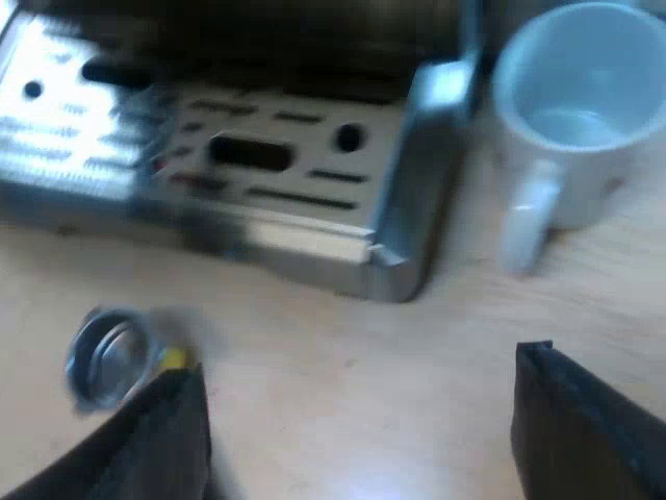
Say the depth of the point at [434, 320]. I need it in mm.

Close to 371 millimeters.

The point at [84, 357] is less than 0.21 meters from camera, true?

no

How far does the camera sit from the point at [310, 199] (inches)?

Somewhere near 13.8 inches.

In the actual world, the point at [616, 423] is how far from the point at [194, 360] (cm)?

About 34.1 centimeters, straight-line.

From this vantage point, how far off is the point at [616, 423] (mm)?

The depth is 83 millimeters.

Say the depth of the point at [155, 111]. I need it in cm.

That's 39.5 centimeters.

